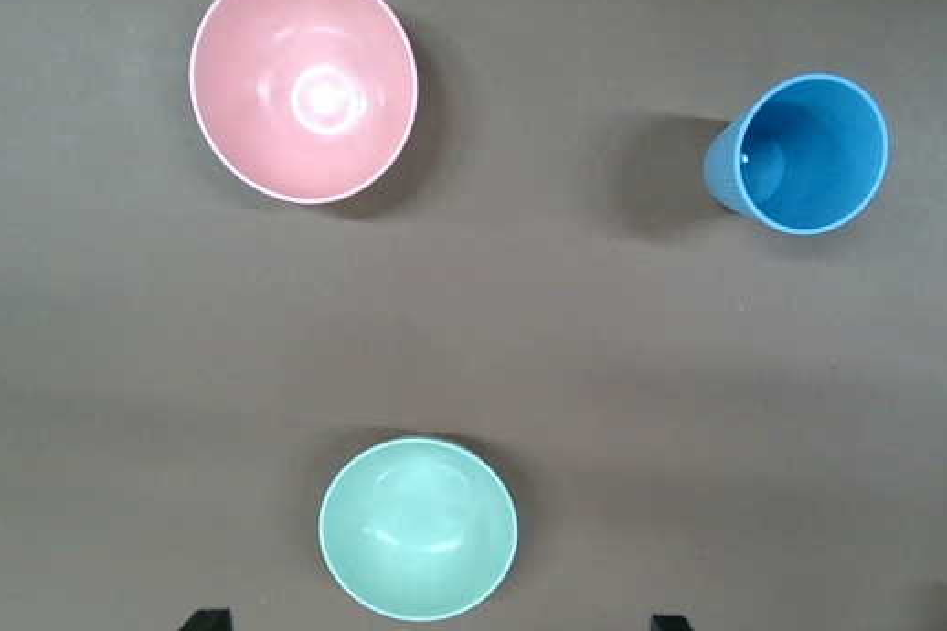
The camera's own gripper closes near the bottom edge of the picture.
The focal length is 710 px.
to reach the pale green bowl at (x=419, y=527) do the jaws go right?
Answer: Nope
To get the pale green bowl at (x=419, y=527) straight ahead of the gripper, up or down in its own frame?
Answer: down
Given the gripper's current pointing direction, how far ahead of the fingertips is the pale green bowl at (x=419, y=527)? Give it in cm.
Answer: 35.8
